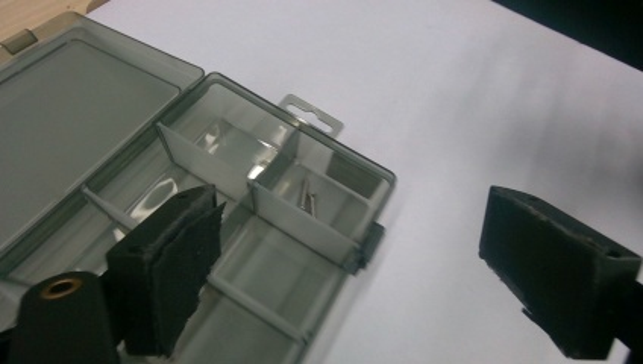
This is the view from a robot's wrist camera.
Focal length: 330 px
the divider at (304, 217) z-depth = 170 mm
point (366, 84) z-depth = 273 mm
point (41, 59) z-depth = 226 mm
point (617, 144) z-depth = 290 mm
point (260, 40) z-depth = 277 mm
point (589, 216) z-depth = 249 mm
